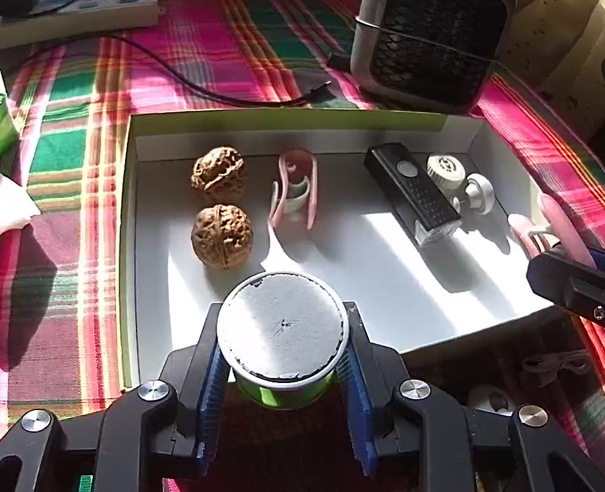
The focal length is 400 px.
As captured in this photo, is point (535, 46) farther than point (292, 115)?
Yes

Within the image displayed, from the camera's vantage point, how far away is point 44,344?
145mm

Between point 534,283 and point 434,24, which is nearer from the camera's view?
point 534,283

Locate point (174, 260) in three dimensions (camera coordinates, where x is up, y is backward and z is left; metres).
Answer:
(-0.008, -0.182, 0.061)

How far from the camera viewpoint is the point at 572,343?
200mm

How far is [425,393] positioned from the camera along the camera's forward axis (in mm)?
80

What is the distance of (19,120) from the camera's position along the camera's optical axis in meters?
0.218

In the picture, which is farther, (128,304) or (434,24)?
(434,24)

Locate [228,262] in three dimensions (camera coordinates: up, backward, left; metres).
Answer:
(-0.008, -0.173, 0.033)

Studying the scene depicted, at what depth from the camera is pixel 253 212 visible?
0.209 meters

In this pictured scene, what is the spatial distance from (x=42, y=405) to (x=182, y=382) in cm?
10.0

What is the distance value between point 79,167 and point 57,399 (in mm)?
135

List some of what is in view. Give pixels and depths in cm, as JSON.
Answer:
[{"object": "sunlit plaid cloth", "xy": [57, 187], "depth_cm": 19.3}, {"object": "white tray", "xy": [153, 289], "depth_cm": 17.0}, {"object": "green canister", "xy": [281, 336], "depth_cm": 9.8}]

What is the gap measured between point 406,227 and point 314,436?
0.421 ft

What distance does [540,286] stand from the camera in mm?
136

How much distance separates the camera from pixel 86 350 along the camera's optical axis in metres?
0.149

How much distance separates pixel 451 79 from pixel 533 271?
0.641 ft

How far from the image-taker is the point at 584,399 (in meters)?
0.178
